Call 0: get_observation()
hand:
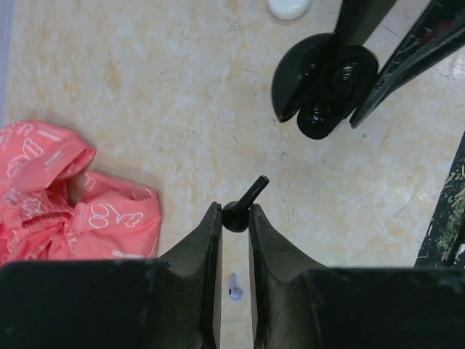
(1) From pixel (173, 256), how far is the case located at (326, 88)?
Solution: Straight line: 10.3 cm.
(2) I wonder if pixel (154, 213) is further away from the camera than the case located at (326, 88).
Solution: Yes
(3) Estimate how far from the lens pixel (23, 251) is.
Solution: It's about 39.4 cm away.
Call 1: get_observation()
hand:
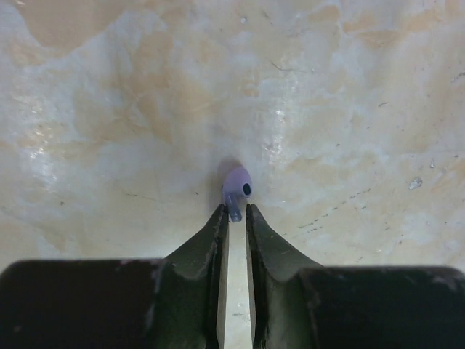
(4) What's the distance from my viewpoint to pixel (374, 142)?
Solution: The camera is 15.5 cm from pixel (374, 142).
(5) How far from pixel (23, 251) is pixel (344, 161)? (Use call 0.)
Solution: I'd say 44.4 cm.
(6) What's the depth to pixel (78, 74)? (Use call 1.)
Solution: About 11.1 cm.
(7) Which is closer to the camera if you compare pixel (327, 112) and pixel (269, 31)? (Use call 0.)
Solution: The nearer one is pixel (327, 112).
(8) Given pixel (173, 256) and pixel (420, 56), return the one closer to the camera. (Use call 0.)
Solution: pixel (173, 256)
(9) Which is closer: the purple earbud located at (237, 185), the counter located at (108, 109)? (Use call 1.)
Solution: Looks like the counter.
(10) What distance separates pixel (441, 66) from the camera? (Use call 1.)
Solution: Estimated at 14.4 cm.
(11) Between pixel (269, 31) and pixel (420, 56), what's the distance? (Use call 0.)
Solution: My estimate is 24.7 cm.
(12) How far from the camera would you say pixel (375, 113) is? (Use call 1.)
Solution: It's roughly 14.7 cm from the lens.
